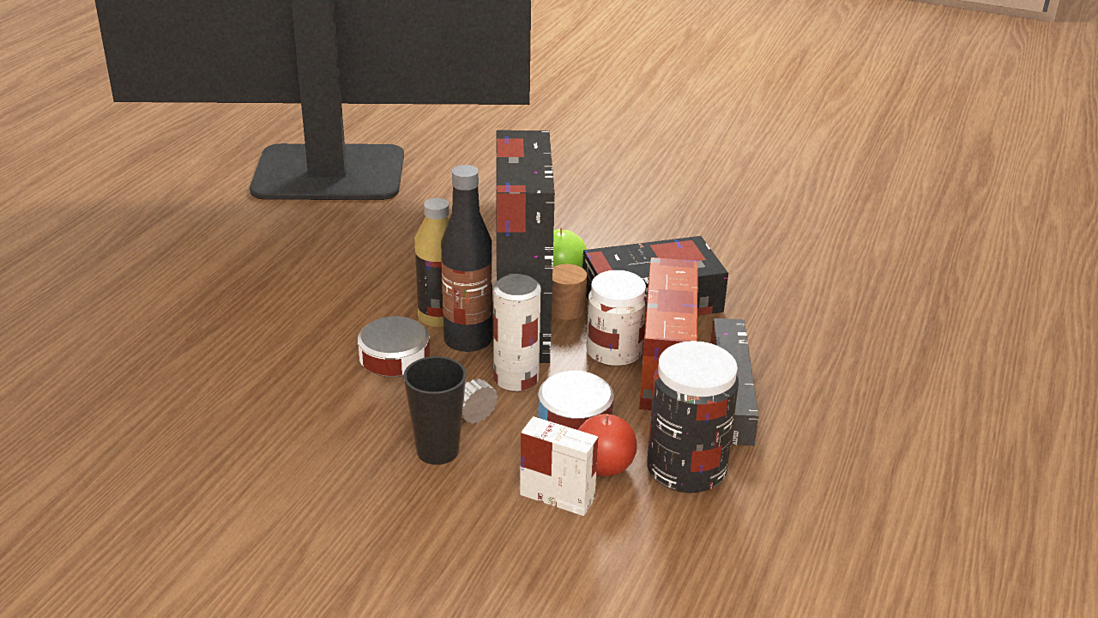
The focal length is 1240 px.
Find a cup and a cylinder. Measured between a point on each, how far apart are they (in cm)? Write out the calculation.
Cup: at (437, 407), depth ~ 128.1 cm
Cylinder: at (569, 292), depth ~ 155.0 cm
Gap in the image plane ~ 18.7 cm
Depth gap = 155.0 - 128.1 = 26.9 cm
Straight-line distance = sqrt(gap in the image plane**2 + depth gap**2) = sqrt(18.7**2 + 26.9**2) = 32.8 cm
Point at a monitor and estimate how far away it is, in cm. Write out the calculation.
Position in the image: (320, 71)
Opposite edges: (113, 99), (529, 99)
Span in the image = 529 - 113 = 416 px
Actual span ~ 60.8 cm
Depth = focal length * actual span / span in the image = 1240 * 60.8 / 416 = 181.2 cm
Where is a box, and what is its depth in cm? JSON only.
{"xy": [667, 315], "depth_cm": 140.5}
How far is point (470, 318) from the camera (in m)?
1.483
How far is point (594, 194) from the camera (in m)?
1.854
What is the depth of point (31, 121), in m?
2.022
